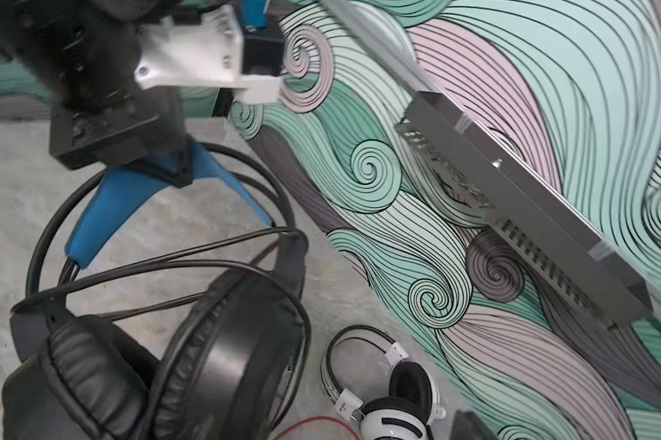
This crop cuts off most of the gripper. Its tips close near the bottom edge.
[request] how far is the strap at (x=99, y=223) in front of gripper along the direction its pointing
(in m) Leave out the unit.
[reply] 0.156
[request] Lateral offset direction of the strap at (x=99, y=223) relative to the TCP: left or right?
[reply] left
